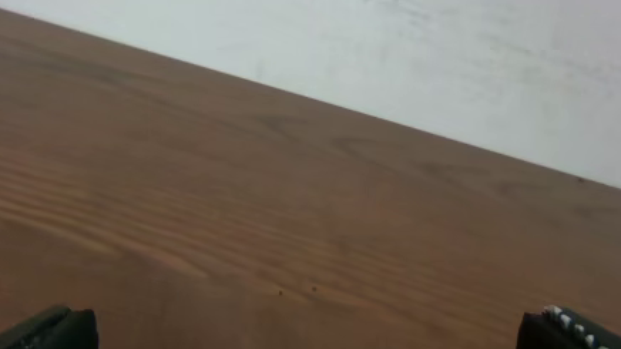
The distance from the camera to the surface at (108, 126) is 42.2 centimetres.
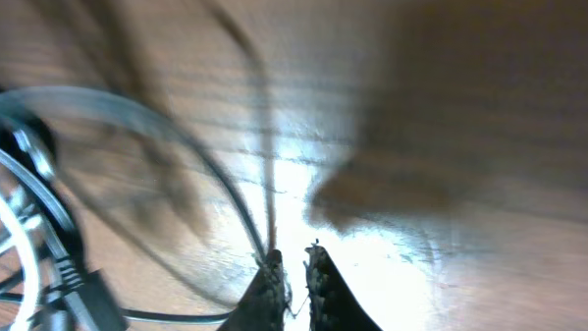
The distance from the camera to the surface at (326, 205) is 10.6 centimetres.
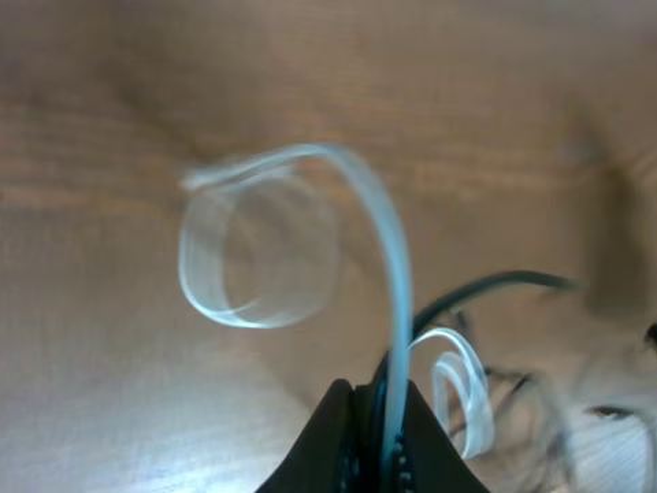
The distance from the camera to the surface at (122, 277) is 28.9 centimetres.
